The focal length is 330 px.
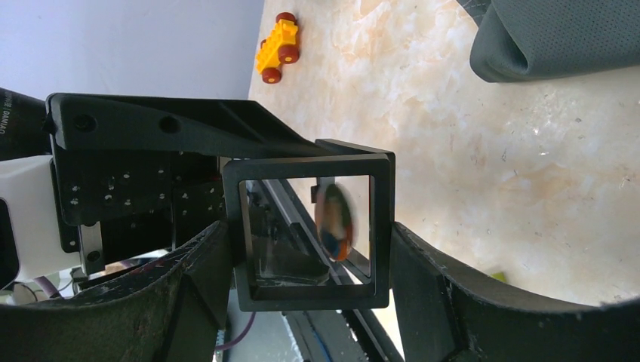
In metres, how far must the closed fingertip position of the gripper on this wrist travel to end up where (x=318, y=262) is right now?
0.018

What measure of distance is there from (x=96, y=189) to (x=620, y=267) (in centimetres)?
24.4

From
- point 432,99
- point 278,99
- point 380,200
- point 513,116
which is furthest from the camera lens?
point 278,99

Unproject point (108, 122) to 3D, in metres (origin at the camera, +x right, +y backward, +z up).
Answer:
(-0.089, -0.136, 0.026)

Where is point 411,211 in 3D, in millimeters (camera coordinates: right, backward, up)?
(71, -255, -22)

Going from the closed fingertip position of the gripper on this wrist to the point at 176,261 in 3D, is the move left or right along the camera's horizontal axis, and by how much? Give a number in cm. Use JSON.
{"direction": "left", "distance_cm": 3.8}

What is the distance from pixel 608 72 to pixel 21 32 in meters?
0.713

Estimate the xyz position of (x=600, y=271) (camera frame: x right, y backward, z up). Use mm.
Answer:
(130, -150, -41)

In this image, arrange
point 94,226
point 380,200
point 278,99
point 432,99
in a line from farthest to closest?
point 278,99
point 432,99
point 94,226
point 380,200

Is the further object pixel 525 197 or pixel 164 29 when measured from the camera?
pixel 164 29

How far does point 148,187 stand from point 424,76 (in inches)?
7.96

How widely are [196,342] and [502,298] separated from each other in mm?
80

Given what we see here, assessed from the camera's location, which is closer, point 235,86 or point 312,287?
point 312,287

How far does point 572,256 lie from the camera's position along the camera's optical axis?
0.524 feet

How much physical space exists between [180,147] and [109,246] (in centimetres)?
7.5

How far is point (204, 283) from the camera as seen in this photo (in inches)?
3.81

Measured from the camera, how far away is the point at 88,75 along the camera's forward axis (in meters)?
0.561

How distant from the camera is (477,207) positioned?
206 mm

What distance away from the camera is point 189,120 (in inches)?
5.84

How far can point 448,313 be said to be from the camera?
0.248ft

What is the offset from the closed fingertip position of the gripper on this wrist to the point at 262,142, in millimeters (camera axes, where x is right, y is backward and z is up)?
(-23, -1, 39)

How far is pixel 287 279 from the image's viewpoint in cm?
15.2

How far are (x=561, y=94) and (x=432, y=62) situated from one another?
3.75 inches

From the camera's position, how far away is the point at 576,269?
15.8cm

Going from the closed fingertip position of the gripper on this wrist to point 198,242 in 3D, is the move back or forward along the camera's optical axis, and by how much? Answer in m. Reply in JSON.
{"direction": "back", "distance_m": 0.037}

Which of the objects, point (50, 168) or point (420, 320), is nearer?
point (420, 320)

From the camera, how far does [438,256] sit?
101 millimetres
